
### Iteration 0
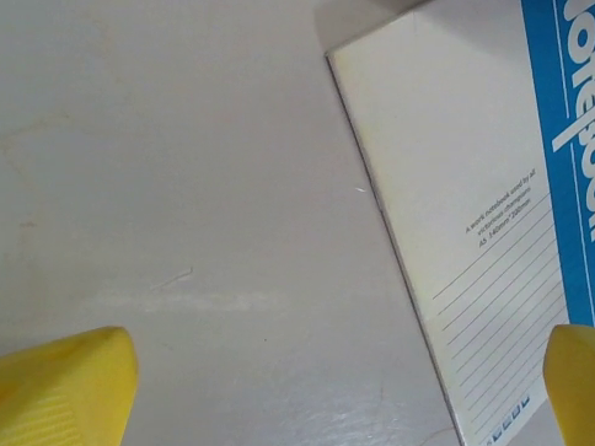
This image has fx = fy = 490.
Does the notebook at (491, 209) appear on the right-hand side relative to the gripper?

yes


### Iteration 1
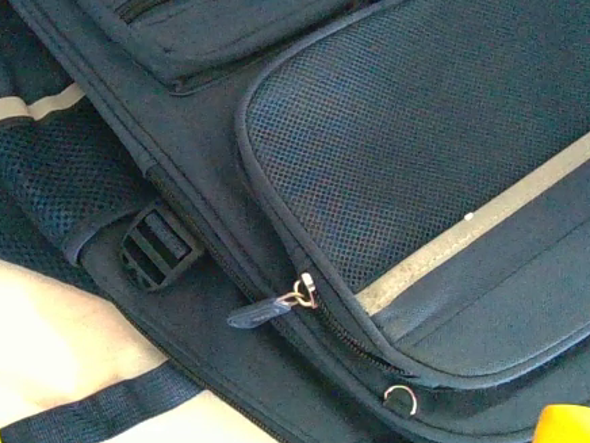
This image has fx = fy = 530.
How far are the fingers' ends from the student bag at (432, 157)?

15.8 cm


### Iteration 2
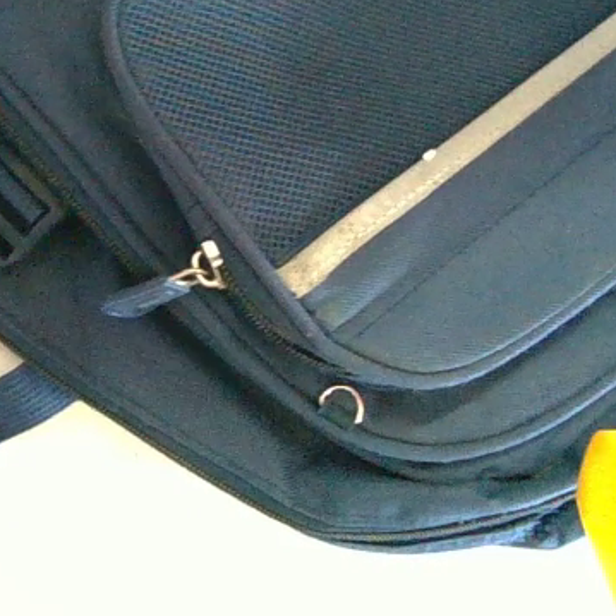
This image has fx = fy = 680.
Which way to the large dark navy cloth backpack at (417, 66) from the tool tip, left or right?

right

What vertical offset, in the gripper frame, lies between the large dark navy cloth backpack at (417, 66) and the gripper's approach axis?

2.6 cm up

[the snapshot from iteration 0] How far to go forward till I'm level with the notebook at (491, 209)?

8.4 cm

